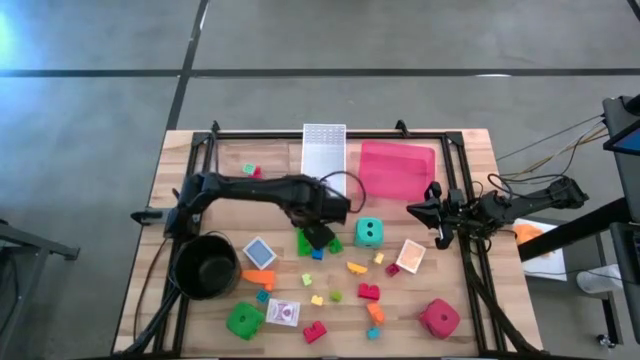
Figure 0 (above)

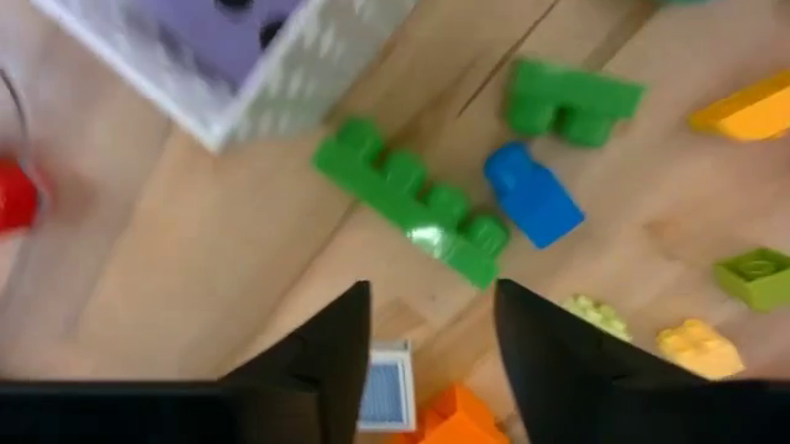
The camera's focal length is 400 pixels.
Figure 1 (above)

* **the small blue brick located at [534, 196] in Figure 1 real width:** 33 millimeters.
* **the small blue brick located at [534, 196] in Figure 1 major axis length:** 60 millimeters.
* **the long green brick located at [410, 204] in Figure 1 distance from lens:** 225 millimeters.
